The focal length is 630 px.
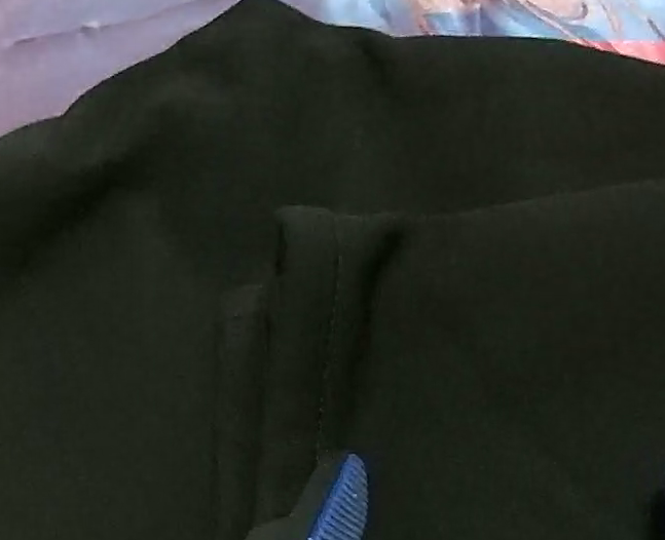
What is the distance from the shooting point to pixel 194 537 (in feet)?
0.400

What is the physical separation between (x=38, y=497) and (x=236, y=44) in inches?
5.45

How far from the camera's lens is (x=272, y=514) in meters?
0.119

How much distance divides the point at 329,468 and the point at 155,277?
7.1 centimetres

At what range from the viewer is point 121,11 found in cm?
26.4

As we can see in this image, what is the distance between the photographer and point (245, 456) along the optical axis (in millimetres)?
127

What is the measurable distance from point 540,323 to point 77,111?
0.150 meters

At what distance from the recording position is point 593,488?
0.108m

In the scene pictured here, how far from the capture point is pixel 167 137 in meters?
0.175

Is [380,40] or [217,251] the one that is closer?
[217,251]

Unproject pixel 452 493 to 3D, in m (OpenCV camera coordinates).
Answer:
(0.022, 0.043, 0.115)

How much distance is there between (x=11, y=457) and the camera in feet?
0.453

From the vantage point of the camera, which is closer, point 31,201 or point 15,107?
point 31,201

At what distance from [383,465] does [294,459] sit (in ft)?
0.060

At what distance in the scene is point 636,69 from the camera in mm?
160

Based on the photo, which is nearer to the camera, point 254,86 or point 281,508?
point 281,508

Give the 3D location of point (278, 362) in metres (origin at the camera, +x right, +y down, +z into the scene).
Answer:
(-0.012, 0.019, 0.134)
